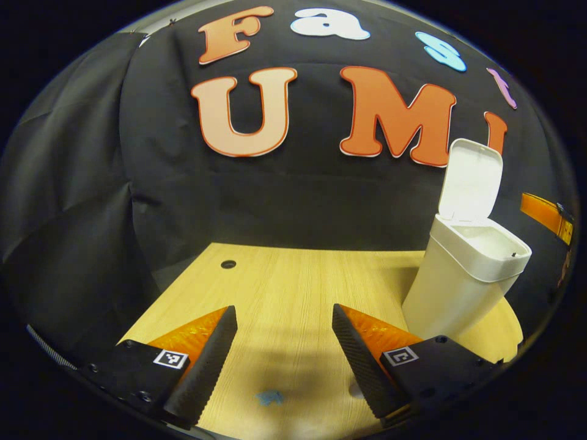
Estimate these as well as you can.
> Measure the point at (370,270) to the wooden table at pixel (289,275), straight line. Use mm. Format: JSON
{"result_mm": 233}
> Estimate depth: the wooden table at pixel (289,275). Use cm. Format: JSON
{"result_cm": 50.3}
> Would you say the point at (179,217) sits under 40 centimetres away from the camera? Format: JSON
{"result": false}
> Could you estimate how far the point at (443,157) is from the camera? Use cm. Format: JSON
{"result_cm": 39.7}
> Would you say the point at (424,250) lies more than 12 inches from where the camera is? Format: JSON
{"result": true}
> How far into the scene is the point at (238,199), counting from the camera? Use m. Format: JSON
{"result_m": 0.558}
